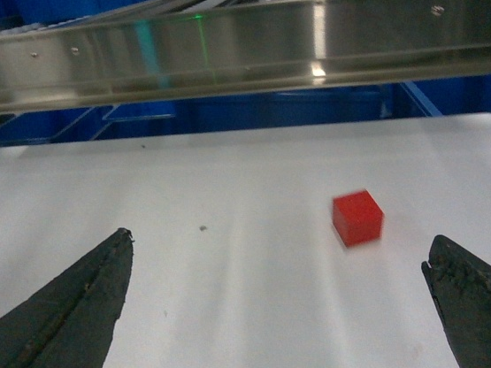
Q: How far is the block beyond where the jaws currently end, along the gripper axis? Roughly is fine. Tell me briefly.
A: The block: 176 millimeters.
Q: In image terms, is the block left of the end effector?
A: no
